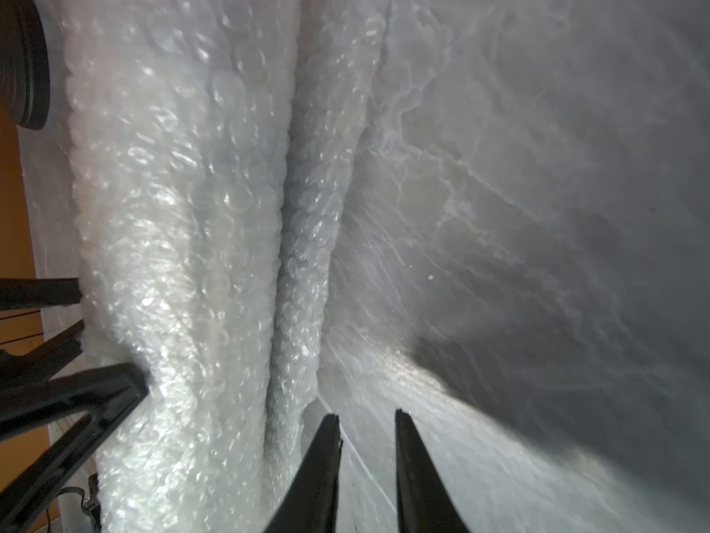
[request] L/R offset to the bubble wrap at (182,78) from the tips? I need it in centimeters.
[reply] About 5 centimeters to the left.
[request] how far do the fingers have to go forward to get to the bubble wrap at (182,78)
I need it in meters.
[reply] About 0.02 meters along the axis.
